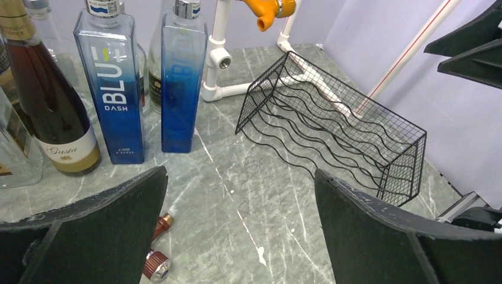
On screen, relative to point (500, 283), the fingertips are higher.
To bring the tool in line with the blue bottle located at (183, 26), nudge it left.
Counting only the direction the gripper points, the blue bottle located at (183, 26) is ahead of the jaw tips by 24.3 cm.
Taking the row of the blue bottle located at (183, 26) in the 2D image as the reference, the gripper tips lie below it.
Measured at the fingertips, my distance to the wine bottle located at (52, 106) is 32.6 cm.
